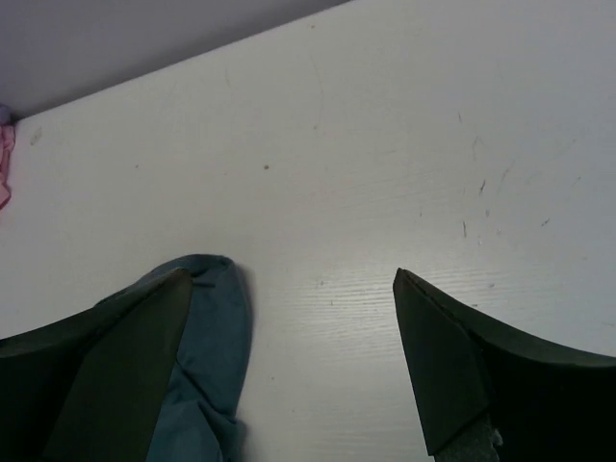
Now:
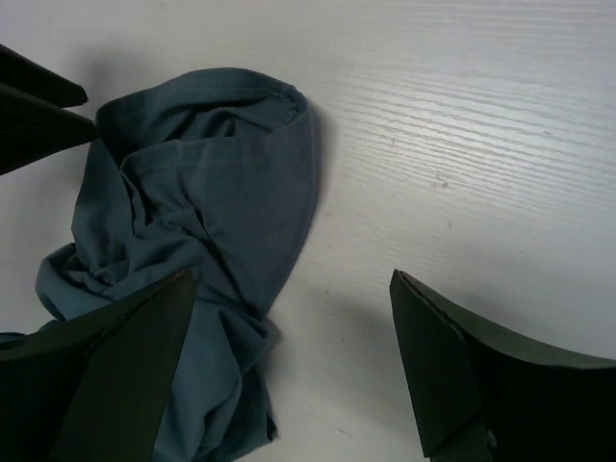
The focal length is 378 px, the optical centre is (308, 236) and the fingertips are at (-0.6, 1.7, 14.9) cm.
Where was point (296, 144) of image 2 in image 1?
[230, 283]
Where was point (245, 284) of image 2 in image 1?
[214, 395]
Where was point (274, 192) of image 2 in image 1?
[223, 321]
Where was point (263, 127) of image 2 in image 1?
[209, 286]
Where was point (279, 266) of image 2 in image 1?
[235, 372]
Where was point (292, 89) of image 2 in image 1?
[222, 258]
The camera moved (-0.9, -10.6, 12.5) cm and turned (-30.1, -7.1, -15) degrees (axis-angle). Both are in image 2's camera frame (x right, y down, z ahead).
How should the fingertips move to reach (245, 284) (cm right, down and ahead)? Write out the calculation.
Same point in image 1: (214, 395)
Lens distortion: small
With the camera's turn undone = (214, 395) rotated by (30.1, 7.1, 15) degrees = (257, 167)
Disparity in y = 167 − 284 = -117 px
Pixels from centre = 167 − 236 = -69 px
Depth = (focal length × move down − pixels from centre × move ahead) ÷ disparity = (378 × (-10.6) − (-69) × 12.5) ÷ (-117) = (-4006.8 − (-862.5)) ÷ (-117) = -3144.3 ÷ (-117) = 26.9 cm
Right of the camera = (x − centre x) × depth ÷ focal length = (245 − 308) × 26.9 ÷ 378 = -4.5 cm
Down from the camera = (y − centre y) × depth ÷ focal length = (284 − 236) × 26.9 ÷ 378 = 3.4 cm
From the fingertips = (right, down, depth) − fingertips = (-4.5, 3.4, 26.9) − (-0.6, 1.7, 14.9) = (-3.9, 1.7, 12.0) cm
Between the fingers? no
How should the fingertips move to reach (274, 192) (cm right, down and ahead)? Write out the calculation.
Same point in image 1: (223, 321)
Lens distortion: small
With the camera's turn undone = (223, 321) rotated by (30.1, 7.1, 15) degrees = (277, 100)
Disparity in y = 100 − 192 = -92 px
Pixels from centre = 100 − 236 = -136 px
Depth = (focal length × move down − pixels from centre × move ahead) ÷ disparity = (378 × (-10.6) − (-136) × 12.5) ÷ (-92) = (-4006.8 − (-1700)) ÷ (-92) = -2306.8 ÷ (-92) = 25.1 cm
Right of the camera = (x − centre x) × depth ÷ focal length = (274 − 308) × 25.1 ÷ 378 = -2.3 cm
Down from the camera = (y − centre y) × depth ÷ focal length = (192 − 236) × 25.1 ÷ 378 = -2.9 cm
From the fingertips = (right, down, depth) − fingertips = (-2.3, -2.9, 25.1) − (-0.6, 1.7, 14.9) = (-1.7, -4.6, 10.2) cm
Between the fingers? no
